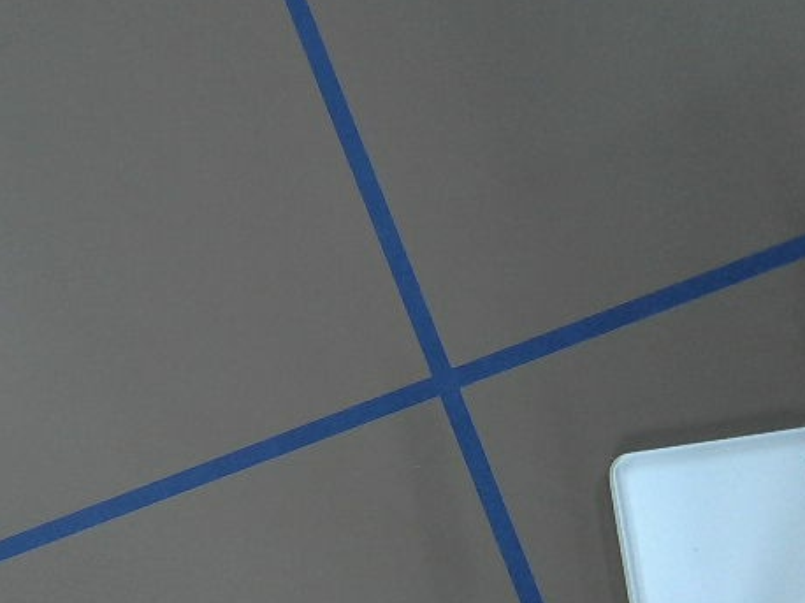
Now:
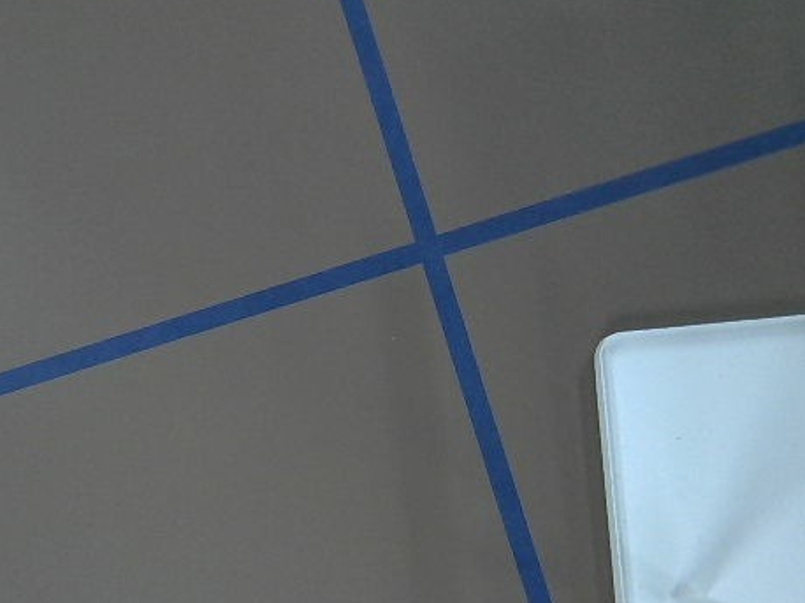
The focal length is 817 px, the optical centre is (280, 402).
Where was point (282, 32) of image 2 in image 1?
[296, 192]
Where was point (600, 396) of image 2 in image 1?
[617, 513]
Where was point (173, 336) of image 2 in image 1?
[215, 476]
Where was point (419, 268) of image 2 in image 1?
[436, 400]
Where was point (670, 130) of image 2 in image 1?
[668, 257]
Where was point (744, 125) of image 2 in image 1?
[740, 247]
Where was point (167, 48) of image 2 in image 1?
[194, 214]
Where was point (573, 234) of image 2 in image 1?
[581, 361]
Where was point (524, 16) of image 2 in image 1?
[521, 160]
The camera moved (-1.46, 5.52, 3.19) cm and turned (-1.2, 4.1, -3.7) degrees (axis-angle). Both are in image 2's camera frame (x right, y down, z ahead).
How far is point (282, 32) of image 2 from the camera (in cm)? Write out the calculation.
Same point in image 1: (296, 192)
Lens distortion: small
With the camera's turn undone = (296, 192) rotated by (1.2, -4.1, 3.7) degrees = (252, 173)
Disparity in y = 173 - 32 = 141 px
Pixels from centre = 173 - 402 = -229 px
Depth = (focal length * move down - pixels from centre * move ahead) / disparity = (817 * 5.52 - (-229) * 3.19) / 141 = (4509.84 - (-730.51)) / 141 = 5240.35 / 141 = 37.2 cm
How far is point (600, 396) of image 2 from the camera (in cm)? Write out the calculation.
Same point in image 1: (617, 513)
Lens distortion: small
With the camera's turn undone = (617, 513) rotated by (1.2, -4.1, 3.7) degrees = (543, 512)
Disparity in y = 512 - 396 = 116 px
Pixels from centre = 512 - 402 = 110 px
Depth = (focal length * move down - pixels from centre * move ahead) / disparity = (817 * 5.52 - 110 * 3.19) / 116 = (4509.84 - 350.9) / 116 = 4158.94 / 116 = 35.9 cm
